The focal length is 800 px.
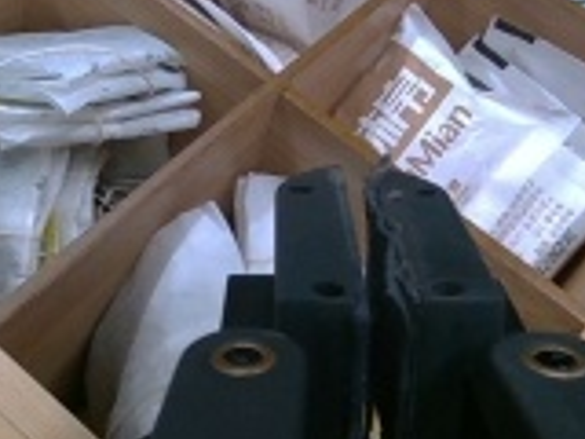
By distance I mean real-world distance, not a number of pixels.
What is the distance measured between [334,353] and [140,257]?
0.066 m

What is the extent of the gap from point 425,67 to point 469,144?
0.065 ft

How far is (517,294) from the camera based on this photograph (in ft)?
0.451

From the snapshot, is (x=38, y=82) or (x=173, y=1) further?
(x=173, y=1)

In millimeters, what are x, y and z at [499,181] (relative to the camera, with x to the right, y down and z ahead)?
(47, -9, 180)

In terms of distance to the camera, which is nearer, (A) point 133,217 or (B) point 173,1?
(A) point 133,217

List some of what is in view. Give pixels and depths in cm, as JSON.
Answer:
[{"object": "white packet", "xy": [155, 309], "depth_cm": 13.2}]

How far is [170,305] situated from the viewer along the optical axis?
13.1 cm

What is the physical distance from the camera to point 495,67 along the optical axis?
7.54 inches

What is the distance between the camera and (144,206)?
130 mm

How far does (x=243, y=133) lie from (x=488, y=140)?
0.063 m

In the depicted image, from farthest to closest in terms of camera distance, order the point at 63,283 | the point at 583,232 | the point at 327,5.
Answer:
the point at 327,5
the point at 583,232
the point at 63,283

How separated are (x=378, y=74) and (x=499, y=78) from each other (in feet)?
0.112

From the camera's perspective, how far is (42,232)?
0.141 metres

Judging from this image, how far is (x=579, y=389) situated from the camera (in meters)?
0.068

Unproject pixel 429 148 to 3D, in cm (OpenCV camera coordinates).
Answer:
(3.0, -1.6, 17.7)

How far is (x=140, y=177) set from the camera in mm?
173

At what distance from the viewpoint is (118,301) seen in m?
0.137
